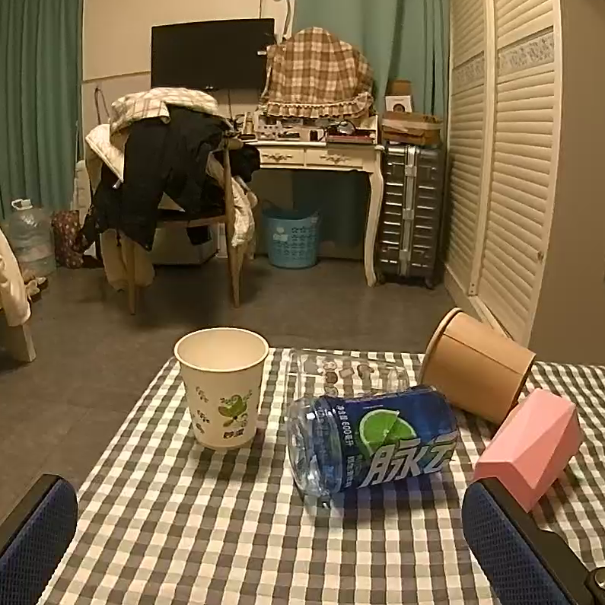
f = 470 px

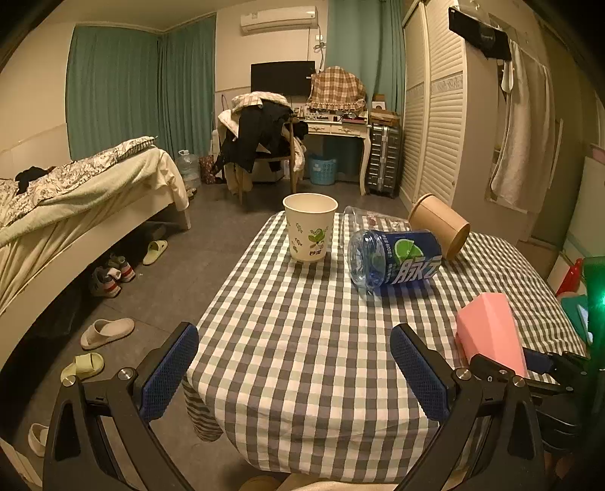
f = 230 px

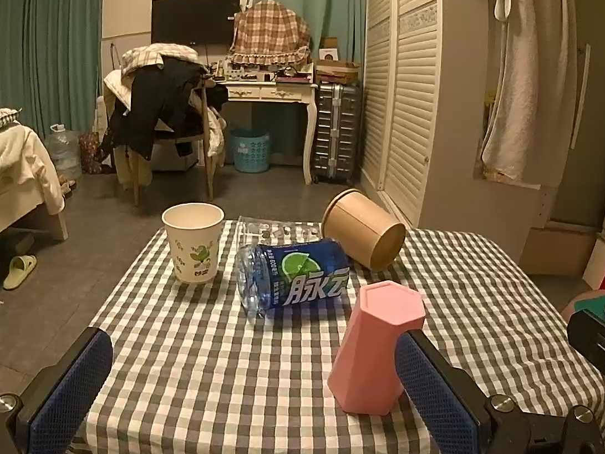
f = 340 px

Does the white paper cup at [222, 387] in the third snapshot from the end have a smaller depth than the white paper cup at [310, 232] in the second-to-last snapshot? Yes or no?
no
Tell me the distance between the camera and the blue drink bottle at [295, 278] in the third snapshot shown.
about 32.7 centimeters
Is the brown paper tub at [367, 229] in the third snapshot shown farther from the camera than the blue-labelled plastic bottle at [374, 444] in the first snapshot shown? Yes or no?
yes
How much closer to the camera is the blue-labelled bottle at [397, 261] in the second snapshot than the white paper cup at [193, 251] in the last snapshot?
13.6 centimeters
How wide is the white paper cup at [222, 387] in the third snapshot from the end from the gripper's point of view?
about 6.0 centimeters
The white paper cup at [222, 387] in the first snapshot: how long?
about 9.8 centimeters
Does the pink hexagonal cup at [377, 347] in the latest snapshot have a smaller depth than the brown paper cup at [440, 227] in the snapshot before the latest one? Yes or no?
yes
